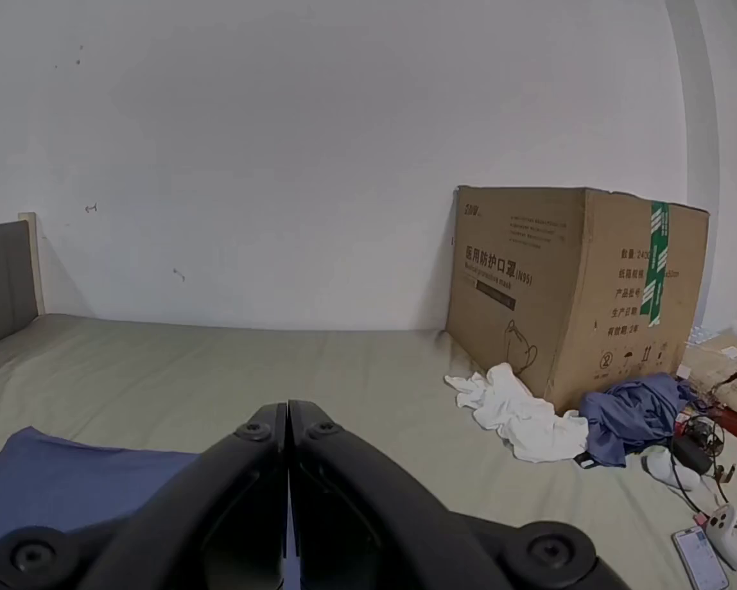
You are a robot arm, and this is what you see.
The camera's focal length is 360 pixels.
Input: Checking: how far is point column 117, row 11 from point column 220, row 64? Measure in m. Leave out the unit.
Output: 0.480
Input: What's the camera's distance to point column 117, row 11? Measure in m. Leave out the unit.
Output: 0.777
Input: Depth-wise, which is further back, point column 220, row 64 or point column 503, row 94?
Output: point column 503, row 94
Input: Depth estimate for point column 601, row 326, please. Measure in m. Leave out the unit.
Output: 0.689
